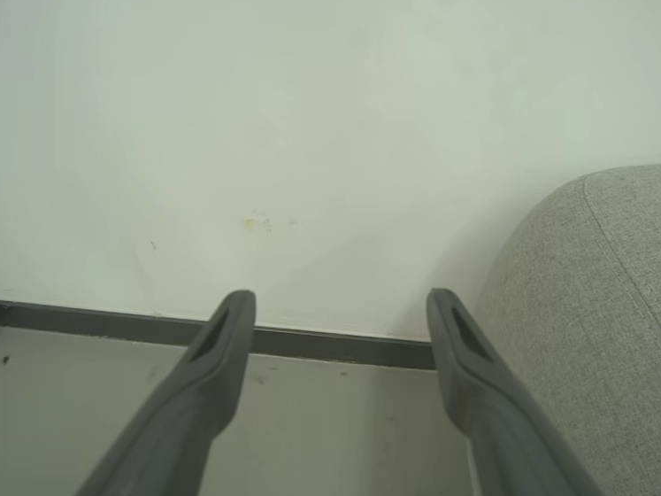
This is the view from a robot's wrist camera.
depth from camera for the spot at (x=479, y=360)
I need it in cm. Roughly 8.7 cm.
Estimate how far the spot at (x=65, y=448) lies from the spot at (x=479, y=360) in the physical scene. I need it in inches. About 22.6 in, straight-line.
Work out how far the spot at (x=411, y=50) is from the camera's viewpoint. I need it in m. About 0.358 m.
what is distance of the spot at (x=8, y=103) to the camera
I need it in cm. The depth is 45.8 cm.
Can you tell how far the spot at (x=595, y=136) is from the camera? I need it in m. About 0.362 m.
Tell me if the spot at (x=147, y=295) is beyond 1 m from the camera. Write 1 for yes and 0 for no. 0
